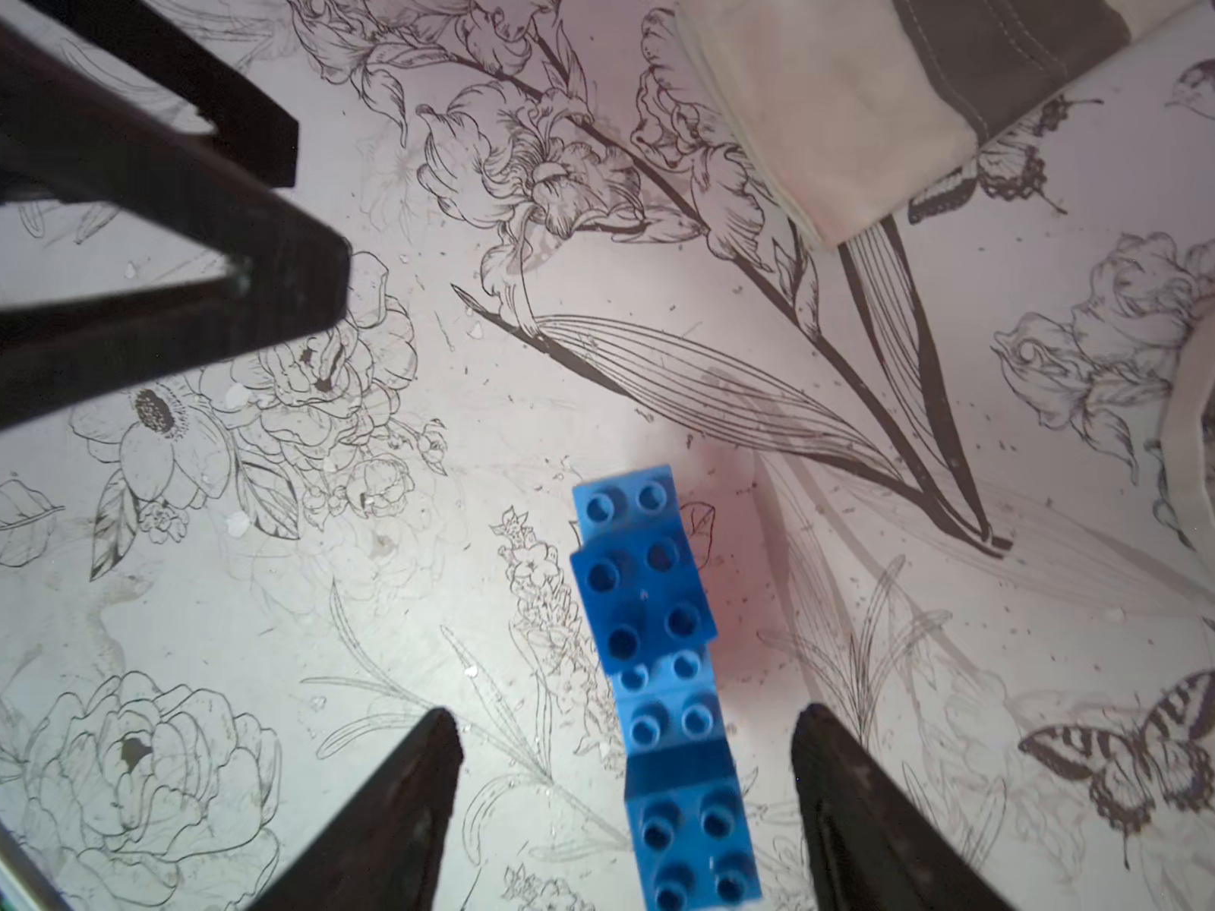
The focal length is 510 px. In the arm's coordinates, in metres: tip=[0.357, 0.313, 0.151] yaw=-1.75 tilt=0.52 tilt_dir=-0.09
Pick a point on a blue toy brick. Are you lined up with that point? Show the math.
Blue toy brick: at (685, 818)
Spot straight below the gripper: (635, 667)
Error right in the image ≈ 0.014 m
Error up in the image ≈ -0.039 m
Image right, in the arm's axes = (cos(yaw), sin(yaw)) = (cos(-1.75), sin(-1.75)) = (-0.178, -0.984)
Image up, in the arm's axes = (-sin(yaw), cos(yaw)) = (0.984, -0.178)
Move = error right × image right + error up × image up = 0.014 × (-0.178, -0.984) + (-0.039) × (0.984, -0.178) = (-0.041, -0.007) m
Goal = tip + move = (0.357, 0.313) + (-0.041, -0.007) = (0.316, 0.306) m
Distance to move = √((-0.041)² + (-0.007)²) = 0.042 m
Lined up (within 0.02 m)? 0.042 ≥ 0.02, so no
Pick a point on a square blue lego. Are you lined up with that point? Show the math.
Square blue lego: at (634, 567)
Spot straight below the gripper: (635, 667)
Error right in the image ≈ 0.000 m
Error up in the image ≈ 0.023 m
Image right, in the arm's axes = (cos(yaw), sin(yaw)) = (cos(-1.75), sin(-1.75)) = (-0.178, -0.984)
Image up, in the arm's axes = (-sin(yaw), cos(yaw)) = (0.984, -0.178)
Move = error right × image right + error up × image up = 0.000 × (-0.178, -0.984) + 0.023 × (0.984, -0.178) = (0.023, -0.004) m
Goal = tip + move = (0.357, 0.313) + (0.023, -0.004) = (0.380, 0.309) m
Distance to move = √(0.023² + (-0.004)²) = 0.023 m
Lined up (within 0.02 m)? 0.023 ≥ 0.02, so no
